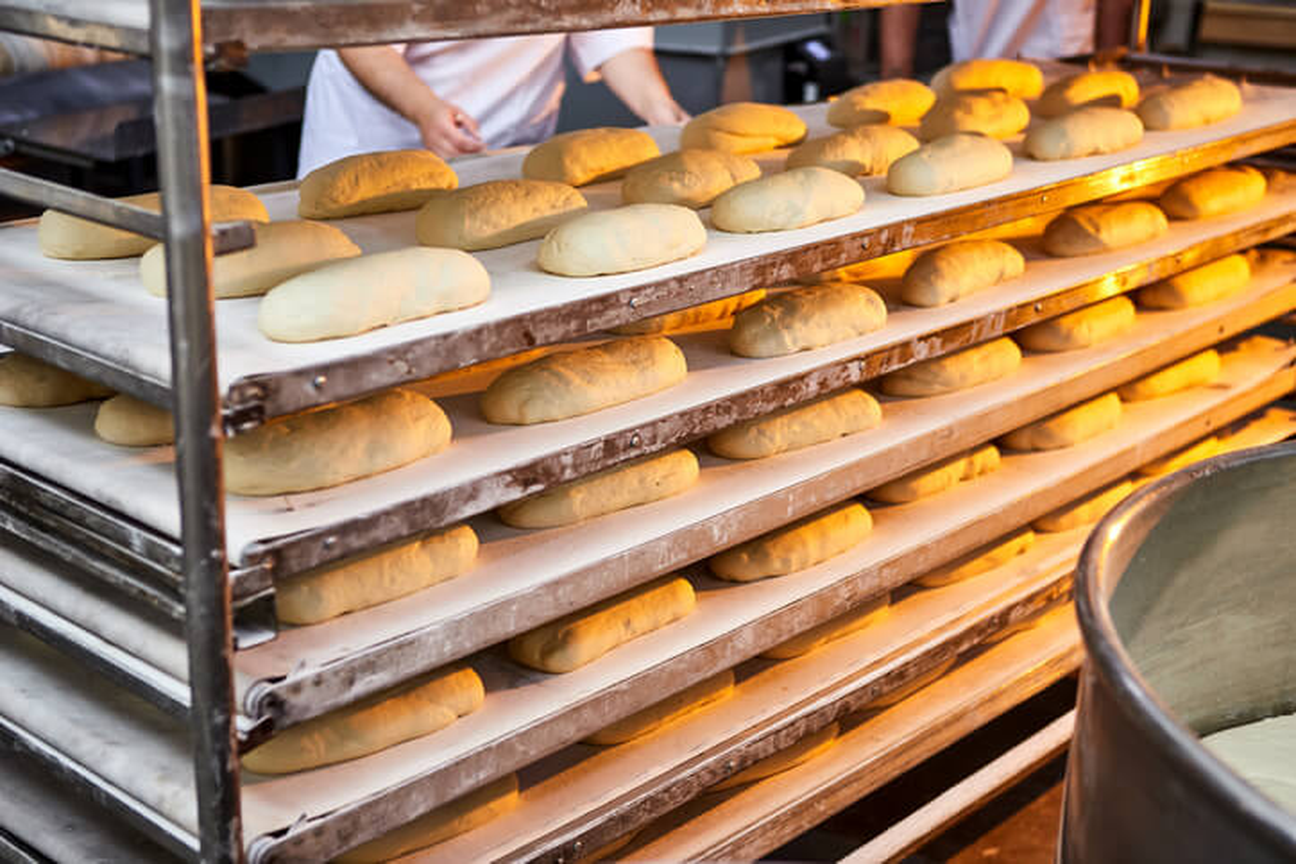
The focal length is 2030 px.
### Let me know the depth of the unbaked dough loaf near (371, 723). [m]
Approx. 2.26 m

